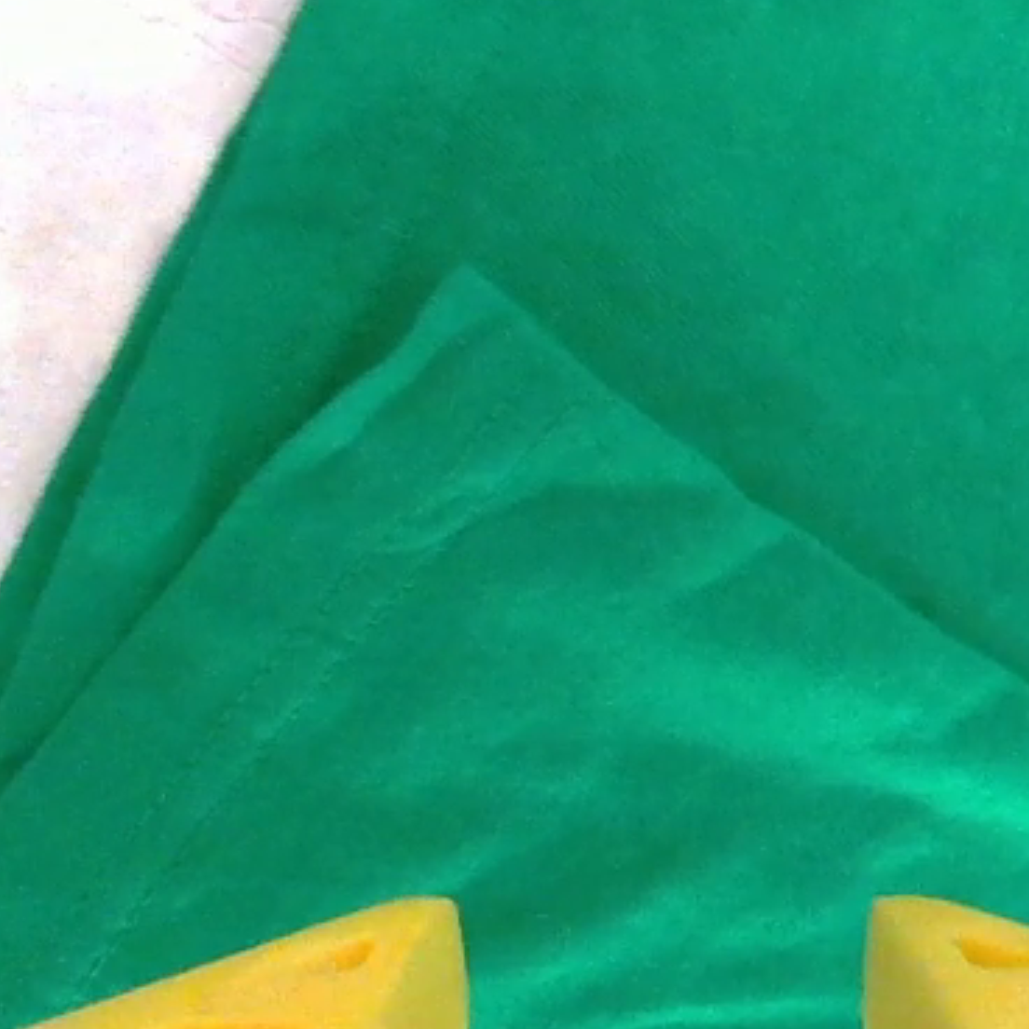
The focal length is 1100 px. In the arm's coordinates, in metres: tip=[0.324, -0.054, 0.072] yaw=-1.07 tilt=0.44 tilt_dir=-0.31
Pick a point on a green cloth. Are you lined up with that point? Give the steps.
Green cloth: pixel (798, 395)
Spot straight below the gripper: (527, 754)
Error right in the picture ≈ 0.037 m
Error up in the picture ≈ 0.046 m
Picture right, in the arm's axes = (cos(yaw), sin(yaw)) = (cos(-1.07), sin(-1.07)) = (0.480, -0.877)
Picture up, in the arm's axes = (-sin(yaw), cos(yaw)) = (0.877, 0.480)
Move = error right * picture right + error up * picture up = 0.037 * (0.480, -0.877) + 0.046 * (0.877, 0.480) = (0.058, -0.010) m
Goal = tip + move = (0.324, -0.054) + (0.058, -0.010) = (0.382, -0.064) m
Distance to move = sqrt(0.058^2 + (-0.010)^2) = 0.059 m
Lined up (within 0.02 m)? 0.059 >= 0.02, so no
